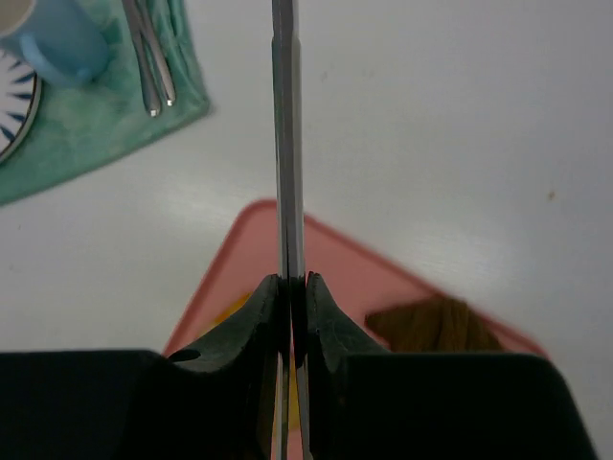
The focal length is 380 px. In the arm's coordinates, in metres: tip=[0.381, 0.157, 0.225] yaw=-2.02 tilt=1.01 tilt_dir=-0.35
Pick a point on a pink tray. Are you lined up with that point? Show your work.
Pink tray: at (365, 283)
Spot straight below the gripper: (295, 281)
Offset right in the picture ≈ 0.022 m
Offset up in the picture ≈ -0.002 m
Picture right, in the arm's axes = (cos(yaw), sin(yaw)) = (cos(-2.02), sin(-2.02)) = (-0.434, -0.901)
Picture up, in the arm's axes = (-sin(yaw), cos(yaw)) = (0.901, -0.434)
Move = offset right × picture right + offset up × picture up = 0.022 × (-0.434, -0.901) + (-0.002) × (0.901, -0.434) = (-0.011, -0.019) m
New position = tip + move = (0.381, 0.157) + (-0.011, -0.019) = (0.370, 0.138) m
Distance to move = √((-0.011)² + (-0.019)²) = 0.022 m
Lined up (within 0.02 m)? 0.022 ≥ 0.02, so no
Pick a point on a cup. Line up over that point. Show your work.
Cup: at (52, 34)
Spot straight below the gripper: (295, 281)
Offset right in the picture ≈ -0.235 m
Offset up in the picture ≈ 0.215 m
Picture right, in the arm's axes = (cos(yaw), sin(yaw)) = (cos(-2.02), sin(-2.02)) = (-0.434, -0.901)
Picture up, in the arm's axes = (-sin(yaw), cos(yaw)) = (0.901, -0.434)
Move = offset right × picture right + offset up × picture up = -0.235 × (-0.434, -0.901) + 0.215 × (0.901, -0.434) = (0.296, 0.118) m
New position = tip + move = (0.381, 0.157) + (0.296, 0.118) = (0.677, 0.275) m
Distance to move = √(0.296² + 0.118²) = 0.319 m
Lined up already (within 0.02 m)? 0.319 ≥ 0.02, so no
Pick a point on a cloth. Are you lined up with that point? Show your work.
Cloth: at (88, 126)
Spot straight below the gripper: (295, 281)
Offset right in the picture ≈ -0.256 m
Offset up in the picture ≈ 0.163 m
Picture right, in the arm's axes = (cos(yaw), sin(yaw)) = (cos(-2.02), sin(-2.02)) = (-0.434, -0.901)
Picture up, in the arm's axes = (-sin(yaw), cos(yaw)) = (0.901, -0.434)
Move = offset right × picture right + offset up × picture up = -0.256 × (-0.434, -0.901) + 0.163 × (0.901, -0.434) = (0.258, 0.160) m
New position = tip + move = (0.381, 0.157) + (0.258, 0.160) = (0.639, 0.317) m
Distance to move = √(0.258² + 0.160²) = 0.304 m
Lined up (within 0.02 m)? 0.304 ≥ 0.02, so no
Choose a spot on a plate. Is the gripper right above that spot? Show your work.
Plate: at (20, 81)
Spot straight below the gripper: (295, 281)
Offset right in the picture ≈ -0.332 m
Offset up in the picture ≈ 0.215 m
Picture right, in the arm's axes = (cos(yaw), sin(yaw)) = (cos(-2.02), sin(-2.02)) = (-0.434, -0.901)
Picture up, in the arm's axes = (-sin(yaw), cos(yaw)) = (0.901, -0.434)
Move = offset right × picture right + offset up × picture up = -0.332 × (-0.434, -0.901) + 0.215 × (0.901, -0.434) = (0.338, 0.206) m
New position = tip + move = (0.381, 0.157) + (0.338, 0.206) = (0.719, 0.363) m
Distance to move = √(0.338² + 0.206²) = 0.396 m
Lined up (within 0.02 m)? 0.396 ≥ 0.02, so no
